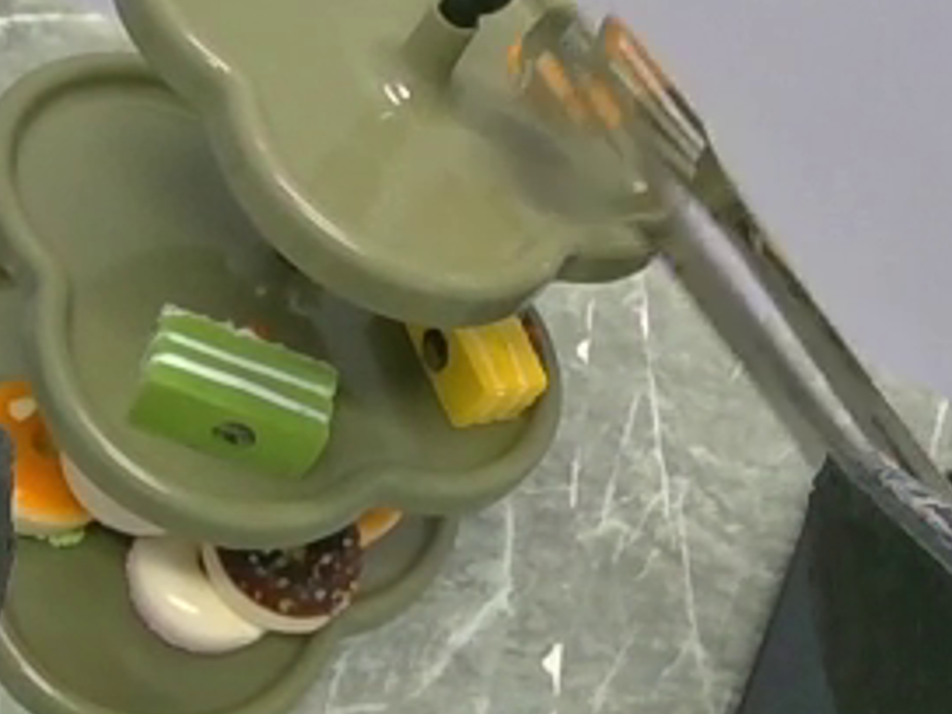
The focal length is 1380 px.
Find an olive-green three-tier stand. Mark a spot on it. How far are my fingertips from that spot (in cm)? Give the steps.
Where the fingertips would meet: at (406, 469), depth ≈ 14.9 cm
Olive-green three-tier stand: at (292, 173), depth ≈ 38.7 cm
Ahead = object depth - fingertip depth = 38.7 - 14.9 = 23.8 cm
Right of the fingertips ≈ -4.2 cm
Down from the fingertips ≈ -5.5 cm
Straight-line distance = sqrt(ahead^2 + right^2 + down^2) = sqrt(23.8^2 + (-4.2)^2 + (-5.5)^2) = 24.8 cm
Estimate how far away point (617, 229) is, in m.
0.443
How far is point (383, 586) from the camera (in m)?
0.631
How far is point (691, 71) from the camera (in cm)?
76.1
